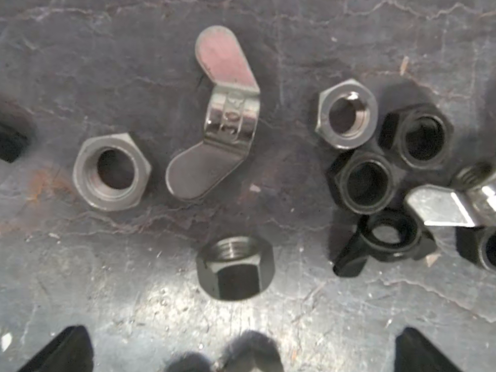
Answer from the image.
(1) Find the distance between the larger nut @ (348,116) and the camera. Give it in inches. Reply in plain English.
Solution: The camera is separated from the larger nut @ (348,116) by 4.9 in.
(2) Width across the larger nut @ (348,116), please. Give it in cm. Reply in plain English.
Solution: To grasp the larger nut @ (348,116), the gripper must open about 2.1 cm.
